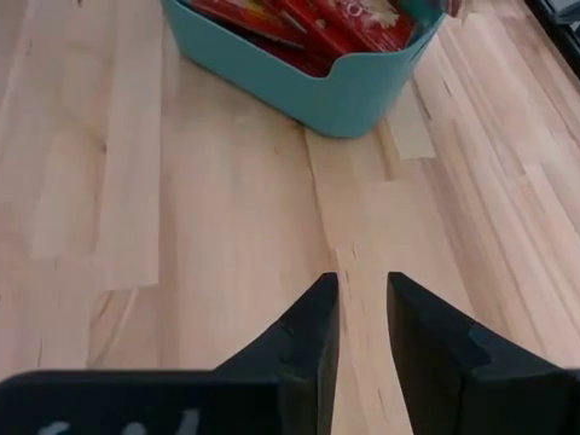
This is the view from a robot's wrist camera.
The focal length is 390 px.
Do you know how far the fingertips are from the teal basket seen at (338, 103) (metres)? 0.266
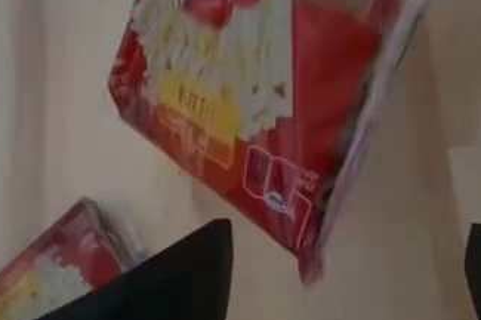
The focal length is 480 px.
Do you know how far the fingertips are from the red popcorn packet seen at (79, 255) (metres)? 0.216
